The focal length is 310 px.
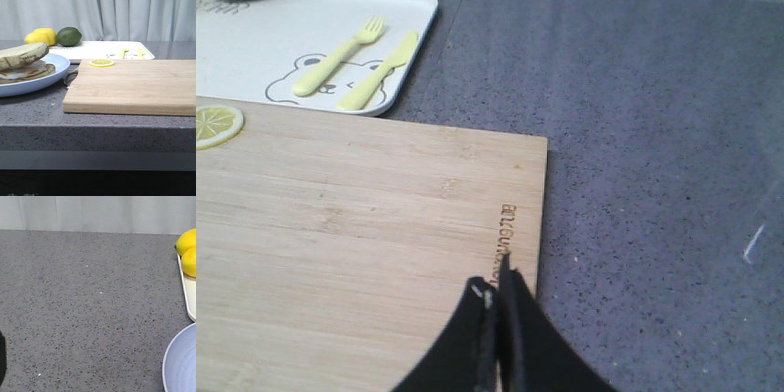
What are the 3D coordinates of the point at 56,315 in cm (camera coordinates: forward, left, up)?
(48.2, 6.4, -3.2)

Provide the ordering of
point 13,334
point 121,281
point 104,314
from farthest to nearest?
point 121,281 → point 104,314 → point 13,334

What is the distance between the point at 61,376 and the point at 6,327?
13.3 centimetres

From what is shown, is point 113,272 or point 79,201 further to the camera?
point 79,201

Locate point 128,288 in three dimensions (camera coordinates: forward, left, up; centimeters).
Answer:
(53.9, -5.3, 0.9)

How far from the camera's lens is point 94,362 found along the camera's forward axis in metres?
0.395

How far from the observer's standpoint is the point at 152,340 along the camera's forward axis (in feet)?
1.389

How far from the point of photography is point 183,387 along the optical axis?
343 mm

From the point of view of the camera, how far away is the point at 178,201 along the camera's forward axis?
70.6cm

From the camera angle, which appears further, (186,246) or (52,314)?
(186,246)

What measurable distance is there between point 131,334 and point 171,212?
401 mm

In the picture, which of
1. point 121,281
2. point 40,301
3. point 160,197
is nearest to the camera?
point 40,301

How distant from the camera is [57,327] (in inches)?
17.97

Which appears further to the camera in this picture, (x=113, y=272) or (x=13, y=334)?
(x=113, y=272)

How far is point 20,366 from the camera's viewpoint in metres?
0.395

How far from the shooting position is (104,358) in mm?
398

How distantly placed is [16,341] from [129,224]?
0.439m

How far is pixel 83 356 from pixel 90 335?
1.61 inches

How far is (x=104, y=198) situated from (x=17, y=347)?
43.8cm

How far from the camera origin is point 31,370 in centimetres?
38.8

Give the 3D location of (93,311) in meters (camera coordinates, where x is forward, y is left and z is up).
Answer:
(0.484, 0.007, -0.028)

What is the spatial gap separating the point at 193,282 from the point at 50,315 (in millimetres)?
256

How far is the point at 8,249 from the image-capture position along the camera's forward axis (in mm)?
697
